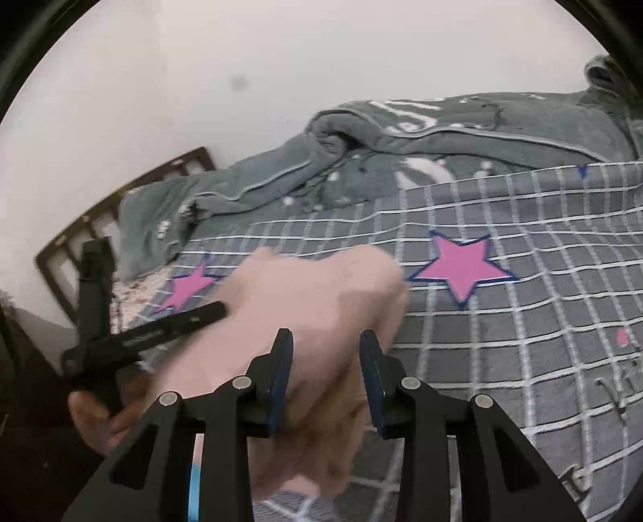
**Which one is closer to the lens, point (410, 330) or point (163, 213), in this image?**
Point (410, 330).

**Point (390, 328) and point (397, 79): how much farther off is the second one? Roughly is fine.**
Around 37 centimetres.

**What's the camera's distance to point (230, 283)? Roughly is fine.**
Around 28 centimetres.

